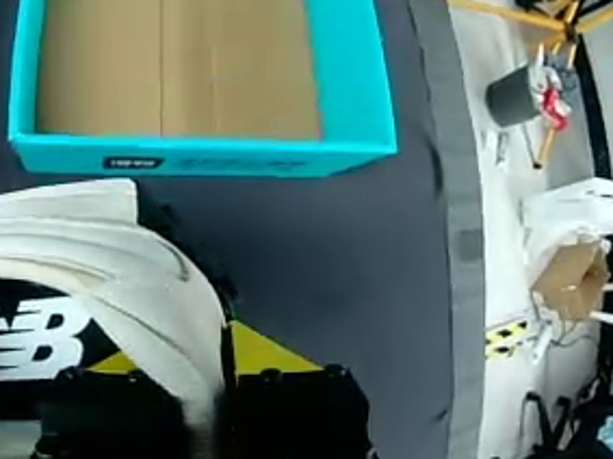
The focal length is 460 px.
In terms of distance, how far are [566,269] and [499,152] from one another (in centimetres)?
67.4

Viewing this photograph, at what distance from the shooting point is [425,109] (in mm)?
687

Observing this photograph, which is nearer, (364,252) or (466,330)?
(364,252)

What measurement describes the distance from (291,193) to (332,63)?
17.3 centimetres

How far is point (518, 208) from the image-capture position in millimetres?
1997

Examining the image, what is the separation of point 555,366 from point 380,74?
7.742 ft

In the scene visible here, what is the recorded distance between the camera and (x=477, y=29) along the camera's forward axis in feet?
6.47

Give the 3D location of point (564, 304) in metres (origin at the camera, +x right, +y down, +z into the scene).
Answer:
(1.231, 0.389, 1.895)

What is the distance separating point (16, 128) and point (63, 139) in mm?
40

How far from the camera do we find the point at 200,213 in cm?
50.4

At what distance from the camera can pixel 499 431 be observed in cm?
193.0

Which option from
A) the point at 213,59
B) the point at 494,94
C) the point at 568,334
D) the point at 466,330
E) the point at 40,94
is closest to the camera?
the point at 40,94

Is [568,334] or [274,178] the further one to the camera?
[568,334]

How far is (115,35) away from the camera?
0.46 meters

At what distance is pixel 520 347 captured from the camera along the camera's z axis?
6.542ft

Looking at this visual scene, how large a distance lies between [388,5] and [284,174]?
0.36 metres

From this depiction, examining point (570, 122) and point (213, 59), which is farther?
point (570, 122)

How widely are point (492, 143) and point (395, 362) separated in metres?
1.58

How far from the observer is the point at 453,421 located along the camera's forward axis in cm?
69.9

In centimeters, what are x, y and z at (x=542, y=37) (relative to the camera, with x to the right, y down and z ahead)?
(146.9, -104.0, 228.9)

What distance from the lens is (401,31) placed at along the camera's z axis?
0.68 m

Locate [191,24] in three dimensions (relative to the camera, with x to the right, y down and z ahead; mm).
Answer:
(-134, -249, 502)

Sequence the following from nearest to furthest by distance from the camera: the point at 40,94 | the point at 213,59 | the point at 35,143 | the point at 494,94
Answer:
the point at 35,143
the point at 40,94
the point at 213,59
the point at 494,94
